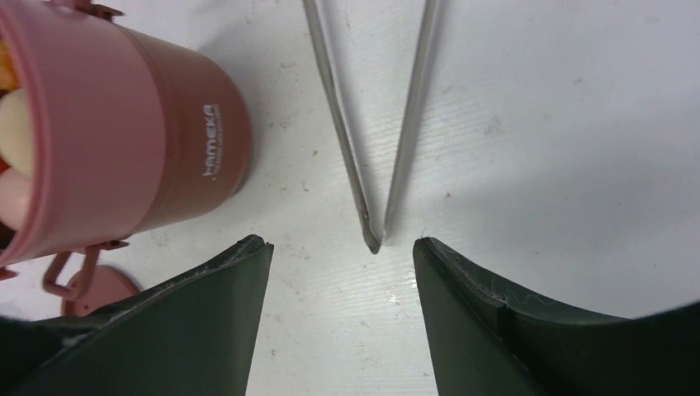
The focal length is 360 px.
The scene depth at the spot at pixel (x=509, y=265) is 241 mm.
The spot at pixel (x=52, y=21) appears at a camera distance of 168 mm.
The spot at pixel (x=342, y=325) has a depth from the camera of 295 mm.
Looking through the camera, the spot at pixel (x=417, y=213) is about 260 mm away.
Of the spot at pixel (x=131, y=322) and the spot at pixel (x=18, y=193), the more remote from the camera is the spot at pixel (x=18, y=193).
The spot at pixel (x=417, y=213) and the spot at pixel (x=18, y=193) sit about 241 mm from each other.
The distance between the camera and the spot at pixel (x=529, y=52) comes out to 220 mm.
